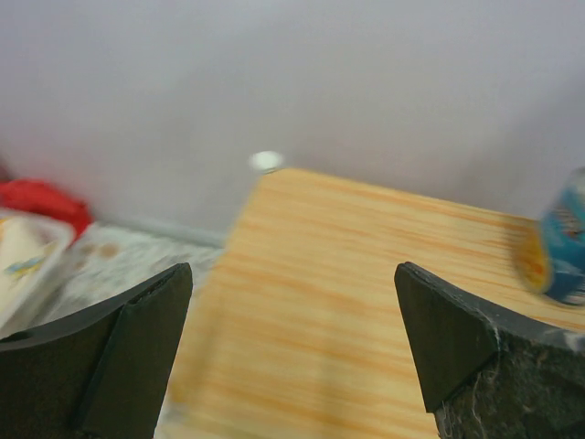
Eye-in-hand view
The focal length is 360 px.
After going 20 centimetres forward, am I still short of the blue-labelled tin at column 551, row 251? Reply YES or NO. NO
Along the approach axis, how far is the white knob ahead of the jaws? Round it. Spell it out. twenty-seven centimetres
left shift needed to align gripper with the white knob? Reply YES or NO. YES
